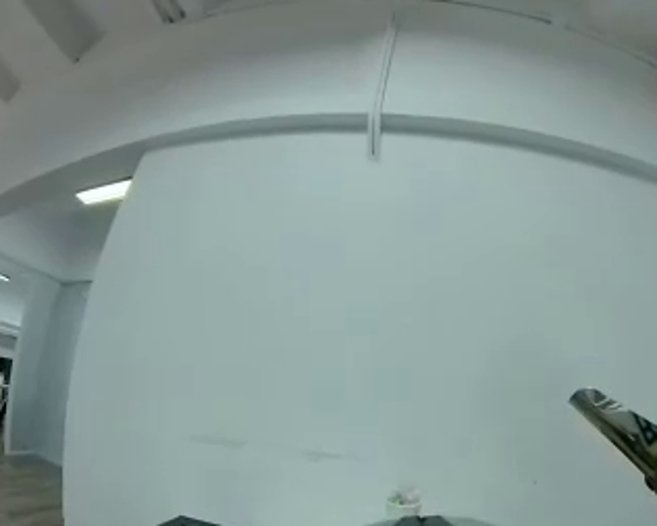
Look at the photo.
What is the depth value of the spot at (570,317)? 73.5 centimetres
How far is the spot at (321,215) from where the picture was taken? 106.6 centimetres
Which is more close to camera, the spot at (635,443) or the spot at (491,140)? The spot at (635,443)
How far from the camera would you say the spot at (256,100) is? 134.9 centimetres
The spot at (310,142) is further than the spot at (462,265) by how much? 36.0 centimetres
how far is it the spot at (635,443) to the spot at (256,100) 154.4 centimetres
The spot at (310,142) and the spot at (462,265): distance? 73.4 centimetres
